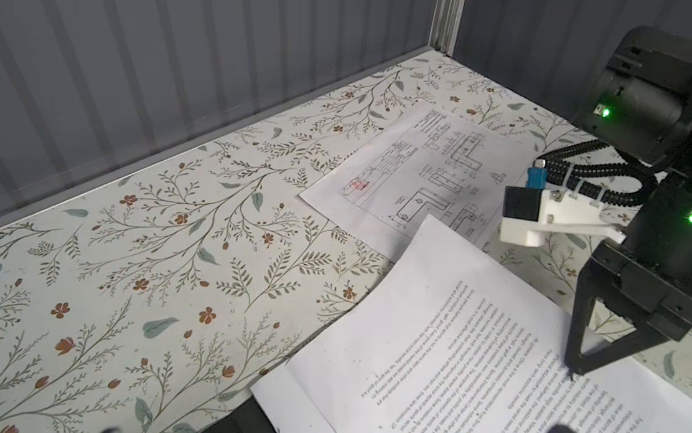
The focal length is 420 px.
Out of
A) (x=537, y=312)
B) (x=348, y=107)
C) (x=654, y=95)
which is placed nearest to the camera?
(x=654, y=95)

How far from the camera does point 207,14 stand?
0.535 meters

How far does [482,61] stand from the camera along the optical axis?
2.709ft

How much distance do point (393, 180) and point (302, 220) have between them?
0.441 ft

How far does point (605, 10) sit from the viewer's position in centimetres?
63.1

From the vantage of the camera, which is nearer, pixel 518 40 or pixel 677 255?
pixel 677 255

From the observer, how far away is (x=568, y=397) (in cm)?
34.9

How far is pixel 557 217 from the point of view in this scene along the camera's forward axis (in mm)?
339

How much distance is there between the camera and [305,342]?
396 mm

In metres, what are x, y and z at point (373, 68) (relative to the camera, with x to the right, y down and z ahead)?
(0.049, -0.248, 0.753)

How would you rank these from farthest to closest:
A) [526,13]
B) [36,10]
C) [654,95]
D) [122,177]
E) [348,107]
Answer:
[526,13] > [348,107] > [122,177] > [36,10] > [654,95]

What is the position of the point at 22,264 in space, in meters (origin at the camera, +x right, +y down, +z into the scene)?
(-0.343, 0.047, 0.434)

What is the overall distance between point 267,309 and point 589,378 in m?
0.285

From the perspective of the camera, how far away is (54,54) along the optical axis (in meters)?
0.447

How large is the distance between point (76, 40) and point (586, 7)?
0.704m

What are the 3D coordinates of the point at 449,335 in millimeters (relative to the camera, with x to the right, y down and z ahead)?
(97, 104, 400)

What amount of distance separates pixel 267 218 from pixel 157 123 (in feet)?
0.723

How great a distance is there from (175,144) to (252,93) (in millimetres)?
140

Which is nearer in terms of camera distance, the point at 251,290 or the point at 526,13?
the point at 251,290

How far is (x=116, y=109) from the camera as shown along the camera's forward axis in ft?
1.719

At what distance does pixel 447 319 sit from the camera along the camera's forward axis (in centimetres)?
40.7

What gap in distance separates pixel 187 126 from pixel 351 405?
440mm

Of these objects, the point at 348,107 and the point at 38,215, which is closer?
the point at 38,215
